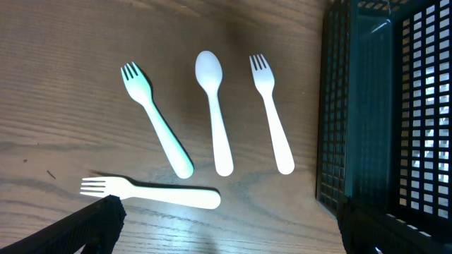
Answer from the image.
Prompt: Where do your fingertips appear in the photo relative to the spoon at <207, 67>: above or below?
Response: The fingertips appear below the spoon at <207, 67> in the photo.

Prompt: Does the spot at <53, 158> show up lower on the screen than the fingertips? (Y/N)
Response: N.

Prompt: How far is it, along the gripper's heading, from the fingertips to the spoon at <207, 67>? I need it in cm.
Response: Something like 22.0 centimetres.

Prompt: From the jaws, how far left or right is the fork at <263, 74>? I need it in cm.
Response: Best guess: 4.6 centimetres right.

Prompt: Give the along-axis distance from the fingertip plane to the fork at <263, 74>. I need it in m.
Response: 0.224 metres or so.

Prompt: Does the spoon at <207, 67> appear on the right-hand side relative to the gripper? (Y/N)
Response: N

